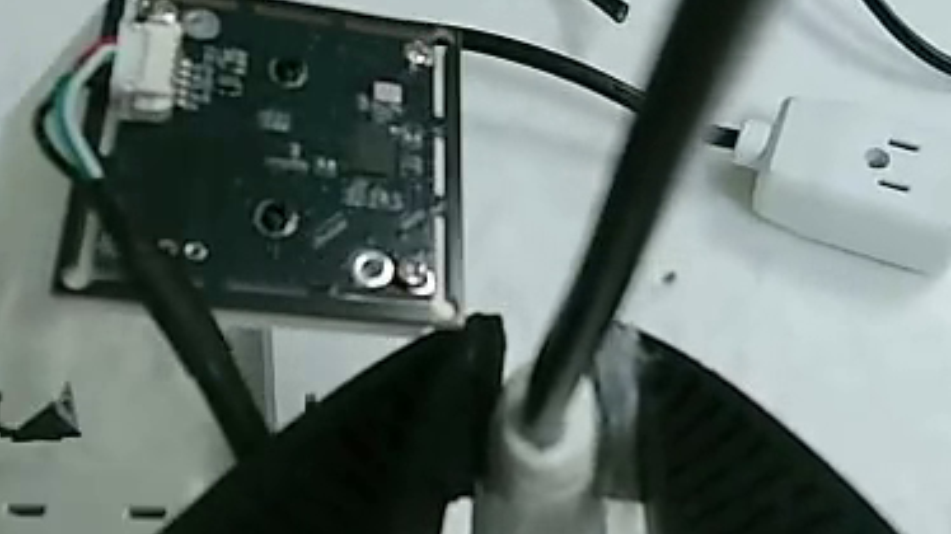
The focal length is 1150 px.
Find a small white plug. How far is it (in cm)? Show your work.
Location: (532, 525)
Opposite edges: (475, 490), (602, 495)
Apparent size = √((602 − 475)² + (495 − 490)²) = 127 px
Actual size ≈ 1.4 cm
Depth = focal length × actual size ÷ apparent size = 1150 × 1.4 ÷ 127 = 12.7 cm
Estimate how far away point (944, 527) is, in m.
0.24
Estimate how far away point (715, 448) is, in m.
0.11
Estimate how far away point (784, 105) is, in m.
0.27
